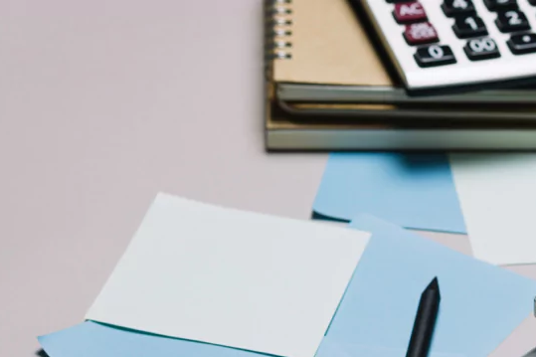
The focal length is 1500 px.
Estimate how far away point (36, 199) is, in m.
0.553
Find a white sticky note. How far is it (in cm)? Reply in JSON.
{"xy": [231, 276], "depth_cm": 52.4}
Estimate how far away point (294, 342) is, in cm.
50.2
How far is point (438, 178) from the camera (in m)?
0.576
